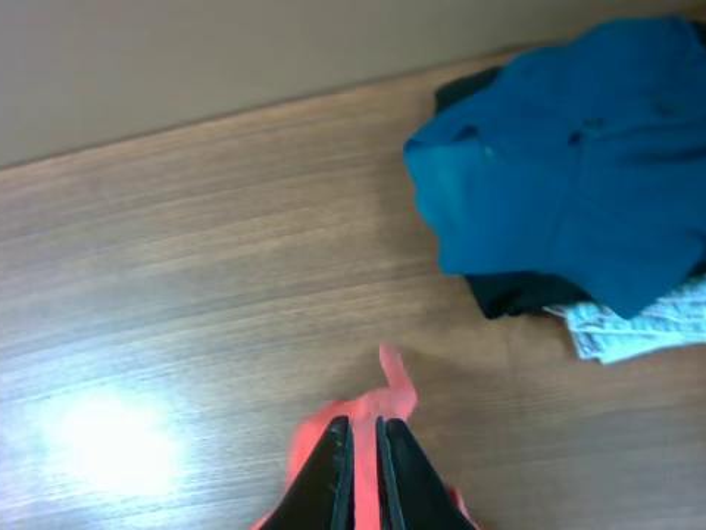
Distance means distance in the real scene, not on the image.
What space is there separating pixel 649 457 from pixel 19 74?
0.640 meters

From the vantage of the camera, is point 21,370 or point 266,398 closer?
point 266,398

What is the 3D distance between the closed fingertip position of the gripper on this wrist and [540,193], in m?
0.303

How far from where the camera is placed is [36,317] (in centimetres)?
49.9

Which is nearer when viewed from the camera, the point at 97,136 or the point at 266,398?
the point at 266,398

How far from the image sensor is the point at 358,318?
44.3cm

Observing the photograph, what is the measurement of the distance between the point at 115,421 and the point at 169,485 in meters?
0.081

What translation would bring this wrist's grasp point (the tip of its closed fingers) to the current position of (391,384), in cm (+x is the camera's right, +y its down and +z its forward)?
(3.0, 6.8, 31.4)

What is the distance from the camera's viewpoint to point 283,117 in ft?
1.767

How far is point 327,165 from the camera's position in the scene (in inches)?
19.95

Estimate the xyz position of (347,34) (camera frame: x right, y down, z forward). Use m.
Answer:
(-0.004, -0.225, 0.465)

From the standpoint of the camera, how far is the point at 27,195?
0.557 meters

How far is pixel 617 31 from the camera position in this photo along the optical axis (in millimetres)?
378

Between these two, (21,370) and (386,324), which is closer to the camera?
(386,324)

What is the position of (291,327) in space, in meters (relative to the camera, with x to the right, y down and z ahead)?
(-0.056, 0.058, 0.451)

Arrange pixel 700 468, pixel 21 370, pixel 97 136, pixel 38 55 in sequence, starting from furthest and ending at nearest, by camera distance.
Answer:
1. pixel 97 136
2. pixel 21 370
3. pixel 38 55
4. pixel 700 468

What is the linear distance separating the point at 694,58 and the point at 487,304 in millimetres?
271

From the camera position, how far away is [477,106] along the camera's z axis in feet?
1.323

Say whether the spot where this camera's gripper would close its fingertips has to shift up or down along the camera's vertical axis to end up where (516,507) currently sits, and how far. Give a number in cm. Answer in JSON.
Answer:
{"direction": "down", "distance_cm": 15.6}

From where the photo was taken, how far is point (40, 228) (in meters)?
0.537

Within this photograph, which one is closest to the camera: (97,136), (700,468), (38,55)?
(700,468)

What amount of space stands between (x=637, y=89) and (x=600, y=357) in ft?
0.717

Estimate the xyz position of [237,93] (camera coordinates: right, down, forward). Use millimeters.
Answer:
(-124, -185, 521)

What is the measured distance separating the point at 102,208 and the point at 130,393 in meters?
0.210

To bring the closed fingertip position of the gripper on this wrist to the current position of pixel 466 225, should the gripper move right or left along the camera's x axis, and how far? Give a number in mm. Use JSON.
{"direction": "right", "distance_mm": 85}

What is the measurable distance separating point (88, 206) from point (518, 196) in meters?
0.454

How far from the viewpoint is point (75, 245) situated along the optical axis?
523 mm
